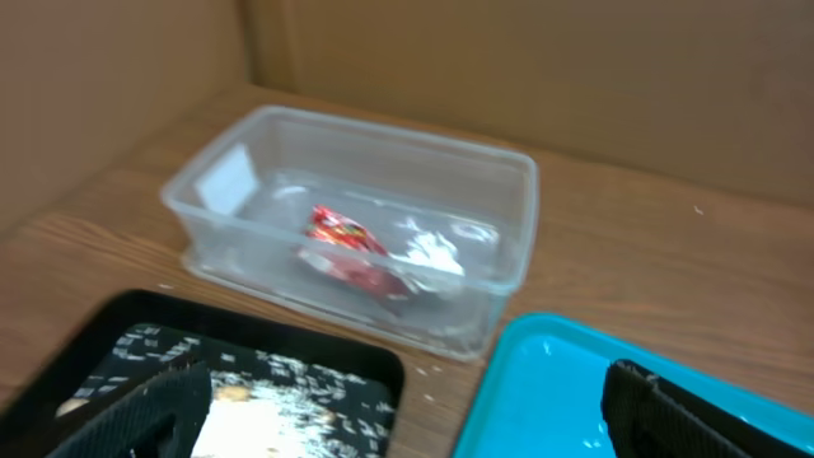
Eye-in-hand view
Projected onto the approach axis, the distance from the fingertips to the red wrapper at x=335, y=229 comes to 31.7 centimetres.
With respect to the gripper tips, the lateral displacement of the red wrapper at x=335, y=229 is 7.7 centimetres left.
